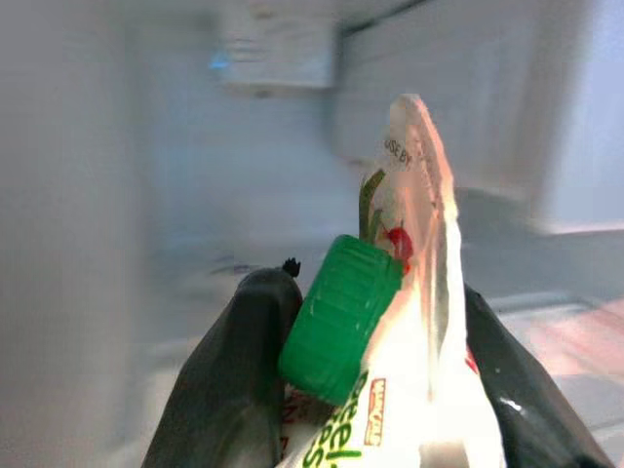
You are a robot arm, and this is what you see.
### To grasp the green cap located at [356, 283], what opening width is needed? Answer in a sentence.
The true width of the green cap located at [356, 283] is 0.012 m.

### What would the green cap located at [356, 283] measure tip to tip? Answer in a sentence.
Measured along its longest side, the green cap located at [356, 283] is about 0.027 m.

